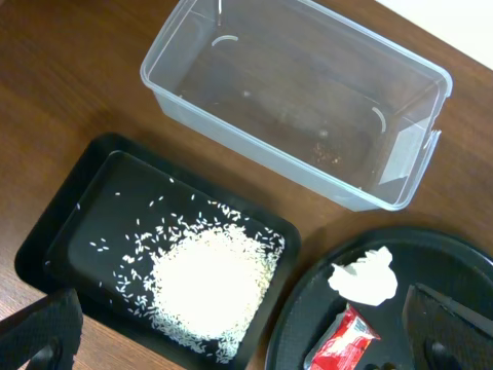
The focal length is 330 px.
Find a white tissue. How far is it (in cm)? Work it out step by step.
Position in the image: (364, 281)
Endpoints: (338, 291), (392, 271)
Size in pixels = √((392 − 338)² + (291 − 271)²) = 58 px
True size ≈ 6.5 cm
Distance from the camera = focal length × true size / size in pixels = 330 × 6.5 / 58 = 37.0 cm
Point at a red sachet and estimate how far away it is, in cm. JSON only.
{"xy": [343, 343], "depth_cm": 38.3}
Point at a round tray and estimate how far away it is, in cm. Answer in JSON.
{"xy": [437, 261], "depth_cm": 43.2}
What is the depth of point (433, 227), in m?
0.445
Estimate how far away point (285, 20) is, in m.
0.416
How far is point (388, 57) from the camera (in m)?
0.399
